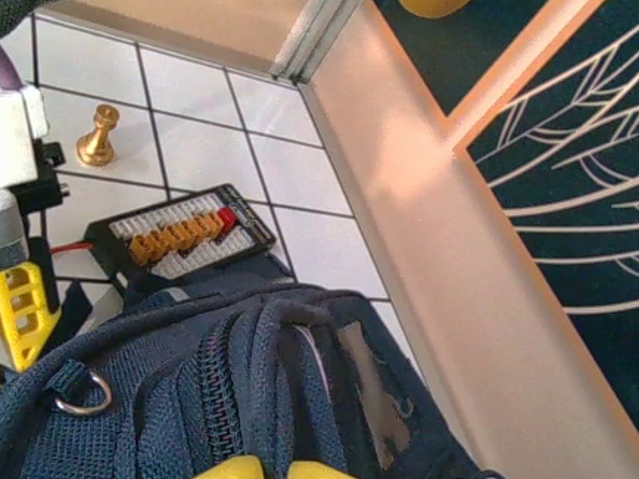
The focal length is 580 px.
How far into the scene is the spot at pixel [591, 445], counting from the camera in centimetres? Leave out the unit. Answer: 42.0
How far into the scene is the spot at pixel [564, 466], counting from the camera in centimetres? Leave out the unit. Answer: 43.1
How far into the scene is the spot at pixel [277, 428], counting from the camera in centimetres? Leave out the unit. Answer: 10.4
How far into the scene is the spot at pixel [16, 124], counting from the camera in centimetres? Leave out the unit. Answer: 17.8
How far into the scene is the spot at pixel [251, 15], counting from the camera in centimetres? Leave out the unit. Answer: 70.6
